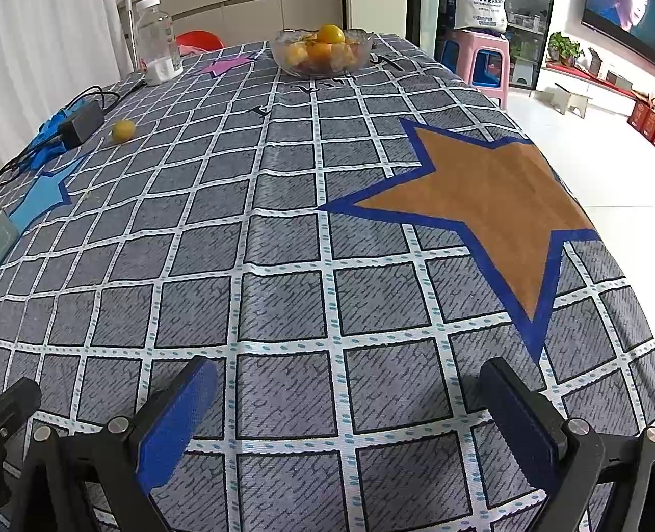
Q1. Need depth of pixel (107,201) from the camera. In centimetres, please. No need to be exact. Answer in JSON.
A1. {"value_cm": 20}

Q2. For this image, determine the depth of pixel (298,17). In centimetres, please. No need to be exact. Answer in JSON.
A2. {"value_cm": 115}

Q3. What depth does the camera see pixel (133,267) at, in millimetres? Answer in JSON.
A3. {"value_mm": 154}

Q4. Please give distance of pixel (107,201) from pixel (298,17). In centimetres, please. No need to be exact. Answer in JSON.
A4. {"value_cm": 148}

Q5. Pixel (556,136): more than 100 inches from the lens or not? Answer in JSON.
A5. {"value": false}

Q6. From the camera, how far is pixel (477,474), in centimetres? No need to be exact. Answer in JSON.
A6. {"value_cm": 8}

